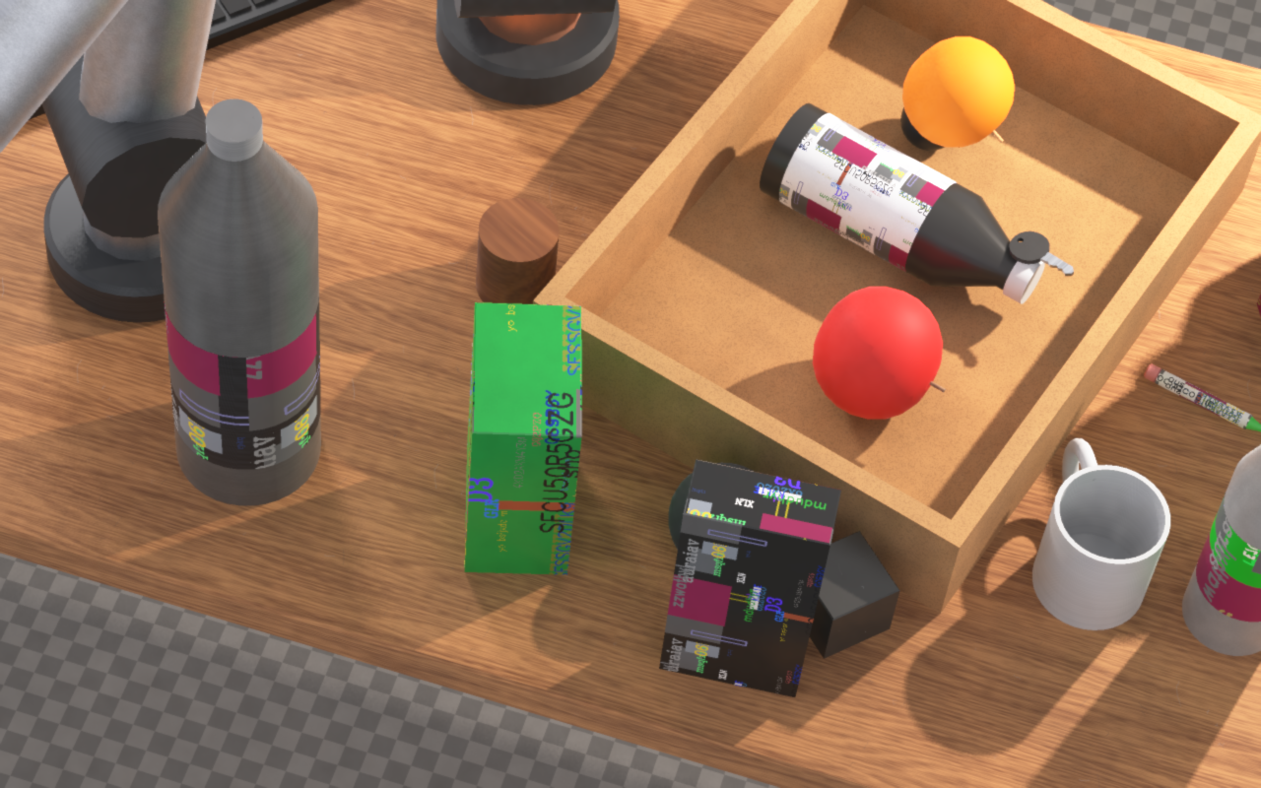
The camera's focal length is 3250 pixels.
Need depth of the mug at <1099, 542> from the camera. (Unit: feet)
6.5 feet.
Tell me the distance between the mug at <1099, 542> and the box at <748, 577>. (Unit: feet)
0.9 feet.
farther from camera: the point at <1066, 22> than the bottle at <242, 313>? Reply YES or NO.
YES.
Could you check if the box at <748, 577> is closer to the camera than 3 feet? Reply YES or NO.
NO.
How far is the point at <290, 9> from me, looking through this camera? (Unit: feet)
7.1 feet.
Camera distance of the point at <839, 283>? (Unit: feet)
6.8 feet.
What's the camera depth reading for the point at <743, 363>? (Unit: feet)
6.7 feet.
